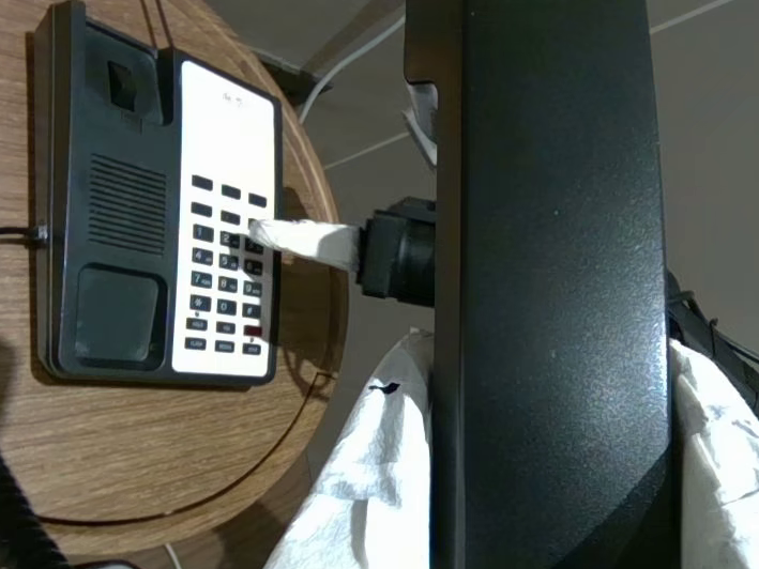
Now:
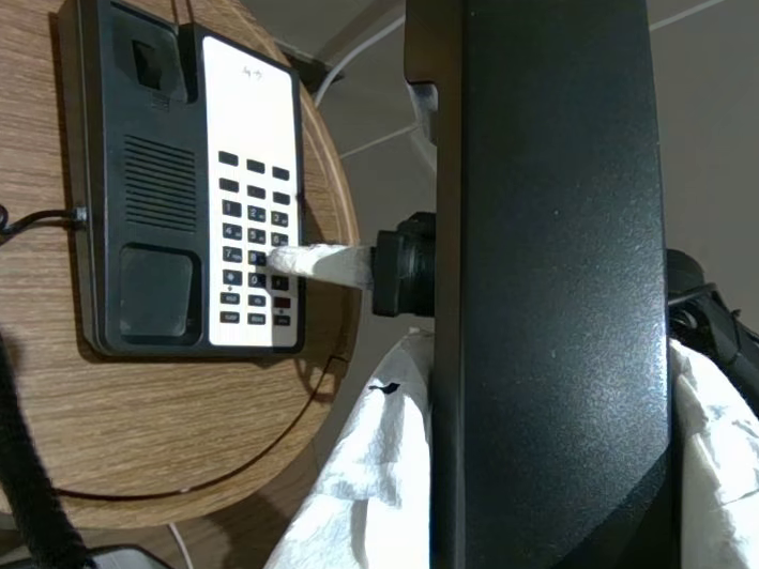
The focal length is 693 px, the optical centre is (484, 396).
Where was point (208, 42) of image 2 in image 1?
[187, 66]
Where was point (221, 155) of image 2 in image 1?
[194, 179]
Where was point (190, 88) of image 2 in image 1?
[165, 110]
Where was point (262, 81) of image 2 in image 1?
[242, 108]
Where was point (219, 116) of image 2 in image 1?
[195, 140]
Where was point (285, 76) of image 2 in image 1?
[267, 103]
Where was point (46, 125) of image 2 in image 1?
[23, 149]
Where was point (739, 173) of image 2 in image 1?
[724, 182]
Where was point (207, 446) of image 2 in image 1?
[190, 467]
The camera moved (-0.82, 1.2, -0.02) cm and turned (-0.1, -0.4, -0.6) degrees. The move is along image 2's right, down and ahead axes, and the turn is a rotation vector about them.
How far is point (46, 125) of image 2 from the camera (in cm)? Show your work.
Same point in image 1: (23, 149)
Lens distortion: too large to triangulate
Depth: about 41.3 cm
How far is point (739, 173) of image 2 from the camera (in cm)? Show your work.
Same point in image 1: (724, 182)
Lens distortion: small
With the camera's turn undone = (724, 182) rotated by (0.1, 0.4, 0.6) degrees = (732, 183)
Parallax in y = 183 - 173 = 10 px
Pixels from centre = 183 - 396 = -213 px
Depth = (focal length * move down - pixels from centre * move ahead) / parallax = (693 * 1.2 - (-213) * (-0.02)) / 10 = (831.6 - 4.26) / 10 = 827.34 / 10 = 82.7 cm
